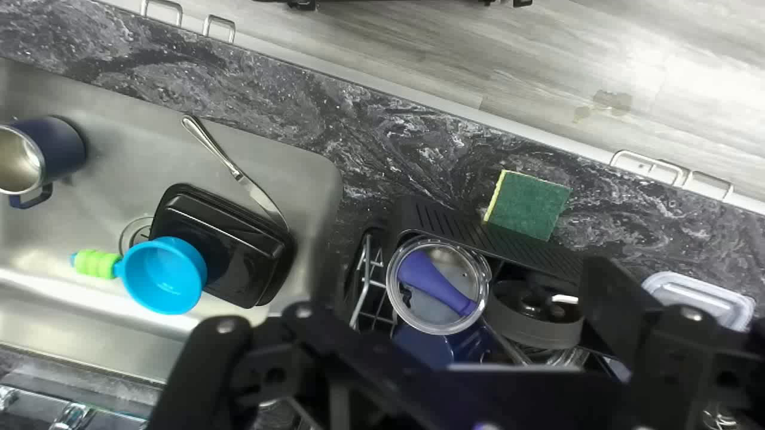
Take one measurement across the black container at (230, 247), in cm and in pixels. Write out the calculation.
True size: about 21.1 cm
Opposite edges: (155, 216), (285, 278)
Size in pixels = sqrt((285 - 155)^2 + (278 - 216)^2) = 144 px
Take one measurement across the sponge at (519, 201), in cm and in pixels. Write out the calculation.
True size: about 8.4 cm
Opposite edges: (493, 193), (559, 215)
Size in pixels = sqrt((559 - 493)^2 + (215 - 193)^2) = 70 px
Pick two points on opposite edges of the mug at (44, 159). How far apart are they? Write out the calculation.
True size: about 9.3 cm
Opposite edges: (44, 116), (44, 186)
Size in pixels = 186 - 116 = 70 px
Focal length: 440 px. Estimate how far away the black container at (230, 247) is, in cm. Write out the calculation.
Depth = focal length * true size / size in pixels = 440 * 21.1 / 144 = 64.5 cm
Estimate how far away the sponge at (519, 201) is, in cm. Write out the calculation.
Depth = focal length * true size / size in pixels = 440 * 8.4 / 70 = 52.8 cm
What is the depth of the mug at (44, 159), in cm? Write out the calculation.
Depth = focal length * true size / size in pixels = 440 * 9.3 / 70 = 58.5 cm
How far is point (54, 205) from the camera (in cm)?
67.6
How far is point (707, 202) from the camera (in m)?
0.540
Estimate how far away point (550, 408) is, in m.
0.085
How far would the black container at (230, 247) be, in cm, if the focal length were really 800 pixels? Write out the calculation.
Depth = focal length * true size / size in pixels = 800 * 21.1 / 144 = 117.2 cm
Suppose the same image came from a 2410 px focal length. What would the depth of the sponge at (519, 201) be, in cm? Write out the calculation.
Depth = focal length * true size / size in pixels = 2410 * 8.4 / 70 = 289.2 cm
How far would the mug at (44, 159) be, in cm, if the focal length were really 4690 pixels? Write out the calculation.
Depth = focal length * true size / size in pixels = 4690 * 9.3 / 70 = 623.1 cm
